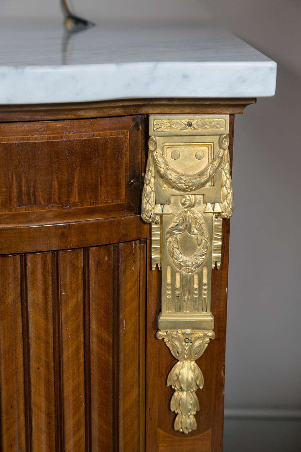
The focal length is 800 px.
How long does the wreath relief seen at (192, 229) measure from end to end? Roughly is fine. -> I'd put the wreath relief seen at (192, 229) at 85 mm.
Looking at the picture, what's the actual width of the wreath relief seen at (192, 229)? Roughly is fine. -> I'd estimate 45 mm.
